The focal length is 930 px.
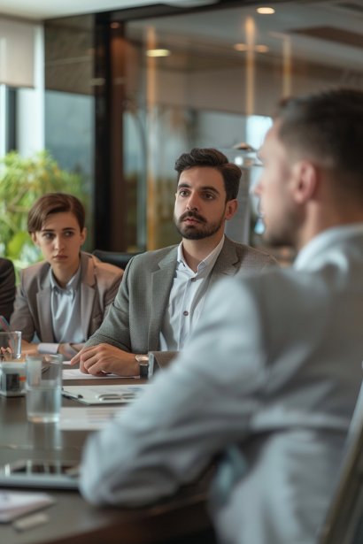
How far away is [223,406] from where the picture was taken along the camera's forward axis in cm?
135

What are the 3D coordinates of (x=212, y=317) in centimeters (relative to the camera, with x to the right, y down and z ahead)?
(5, 7, 138)

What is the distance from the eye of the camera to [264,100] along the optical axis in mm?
7008

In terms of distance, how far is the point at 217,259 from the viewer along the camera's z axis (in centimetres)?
354

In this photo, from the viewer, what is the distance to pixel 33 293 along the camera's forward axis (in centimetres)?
434

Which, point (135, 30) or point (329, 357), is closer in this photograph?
point (329, 357)

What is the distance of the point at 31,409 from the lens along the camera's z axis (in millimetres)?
2141

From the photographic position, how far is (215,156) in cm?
365

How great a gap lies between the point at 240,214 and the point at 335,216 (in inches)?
131

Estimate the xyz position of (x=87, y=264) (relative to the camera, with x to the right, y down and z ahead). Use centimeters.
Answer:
(-43, -4, 429)

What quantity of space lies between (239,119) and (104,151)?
1416 millimetres

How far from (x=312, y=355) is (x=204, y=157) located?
2.34 metres

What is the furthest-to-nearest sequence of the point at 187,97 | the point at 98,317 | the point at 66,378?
1. the point at 187,97
2. the point at 98,317
3. the point at 66,378

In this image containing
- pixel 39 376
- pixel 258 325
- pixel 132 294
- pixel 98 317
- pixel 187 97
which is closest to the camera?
pixel 258 325

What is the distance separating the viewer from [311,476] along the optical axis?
4.44 feet

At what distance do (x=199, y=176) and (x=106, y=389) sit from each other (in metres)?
1.27

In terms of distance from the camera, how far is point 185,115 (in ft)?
24.3

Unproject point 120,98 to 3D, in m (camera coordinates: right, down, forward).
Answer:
(-0.51, -1.47, 7.86)

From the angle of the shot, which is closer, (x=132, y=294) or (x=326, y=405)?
(x=326, y=405)

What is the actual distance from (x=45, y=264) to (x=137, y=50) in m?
3.81

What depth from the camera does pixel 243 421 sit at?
137 centimetres

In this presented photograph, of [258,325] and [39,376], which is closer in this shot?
[258,325]

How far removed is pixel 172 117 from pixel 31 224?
3.40m
